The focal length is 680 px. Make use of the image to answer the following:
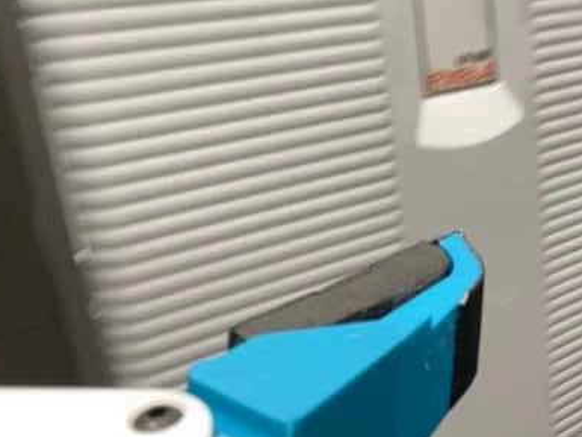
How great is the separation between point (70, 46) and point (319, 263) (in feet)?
0.379

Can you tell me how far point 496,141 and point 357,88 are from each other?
0.237 feet

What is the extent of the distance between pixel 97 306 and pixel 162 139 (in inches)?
2.38

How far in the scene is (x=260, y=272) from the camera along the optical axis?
0.254m

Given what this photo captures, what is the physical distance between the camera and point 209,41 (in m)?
0.228

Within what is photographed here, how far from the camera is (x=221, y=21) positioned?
22.8cm

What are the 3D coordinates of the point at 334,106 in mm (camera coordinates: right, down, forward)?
(16, -42, 251)

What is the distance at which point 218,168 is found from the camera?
0.784 feet

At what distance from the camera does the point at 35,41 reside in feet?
0.702

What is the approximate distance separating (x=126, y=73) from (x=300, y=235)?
84 millimetres

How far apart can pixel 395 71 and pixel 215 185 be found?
0.269 feet

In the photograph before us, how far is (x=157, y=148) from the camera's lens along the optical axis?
0.230 meters

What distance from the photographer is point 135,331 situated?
0.243m

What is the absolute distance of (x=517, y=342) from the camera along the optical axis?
1.026 feet

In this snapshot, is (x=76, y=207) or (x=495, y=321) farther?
(x=495, y=321)

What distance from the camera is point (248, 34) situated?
0.763 ft

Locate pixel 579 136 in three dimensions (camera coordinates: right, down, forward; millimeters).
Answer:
(134, -38, 305)

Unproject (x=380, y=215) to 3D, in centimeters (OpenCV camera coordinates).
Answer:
(3.5, -0.1, 26.8)

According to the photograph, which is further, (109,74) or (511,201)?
(511,201)

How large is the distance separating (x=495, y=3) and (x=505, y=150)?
0.062m
